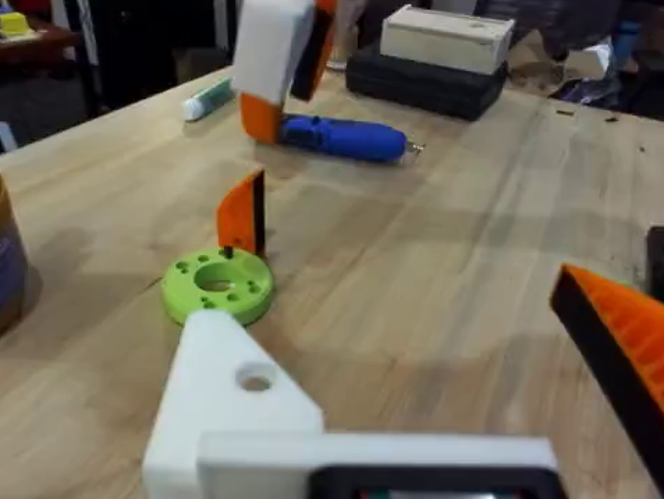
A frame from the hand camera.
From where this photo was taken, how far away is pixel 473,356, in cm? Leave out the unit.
38.7
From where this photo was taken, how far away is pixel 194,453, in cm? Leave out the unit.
10.3
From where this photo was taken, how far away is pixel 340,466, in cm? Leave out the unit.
10.1
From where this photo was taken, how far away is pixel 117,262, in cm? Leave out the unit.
44.9
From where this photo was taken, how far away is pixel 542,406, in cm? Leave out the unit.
35.4
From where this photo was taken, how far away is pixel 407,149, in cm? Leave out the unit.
68.5
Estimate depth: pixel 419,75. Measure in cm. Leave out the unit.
78.1
